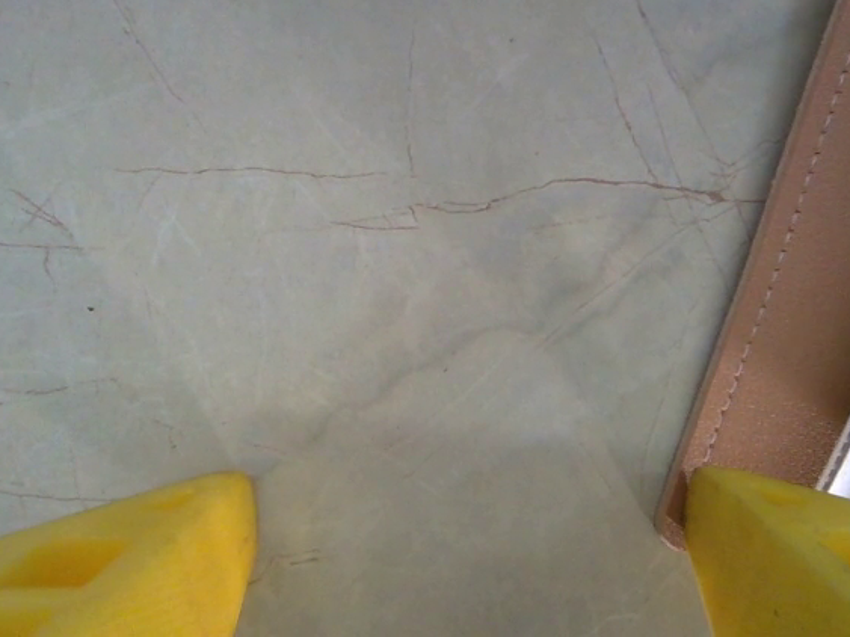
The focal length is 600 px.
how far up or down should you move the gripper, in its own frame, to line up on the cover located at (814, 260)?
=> 3.5 centimetres up
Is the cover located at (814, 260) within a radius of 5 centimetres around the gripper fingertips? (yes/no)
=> no
